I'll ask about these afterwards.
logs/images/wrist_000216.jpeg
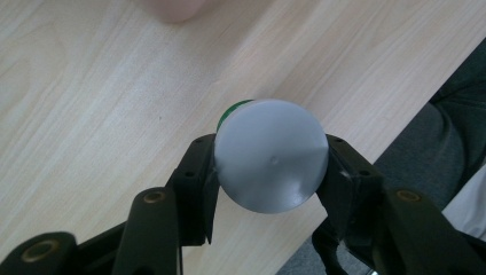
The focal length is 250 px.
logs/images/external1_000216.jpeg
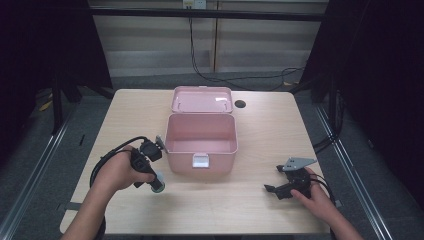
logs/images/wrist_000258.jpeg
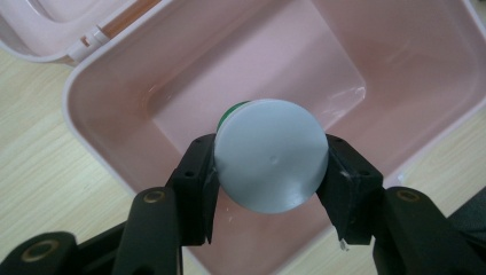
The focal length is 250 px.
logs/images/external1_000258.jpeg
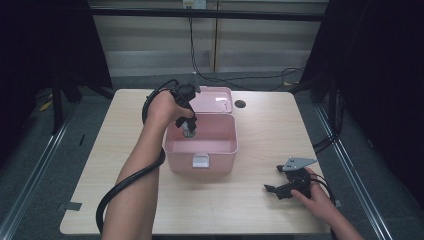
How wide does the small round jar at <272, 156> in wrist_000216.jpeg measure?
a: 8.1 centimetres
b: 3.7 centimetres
b: 3.7 centimetres

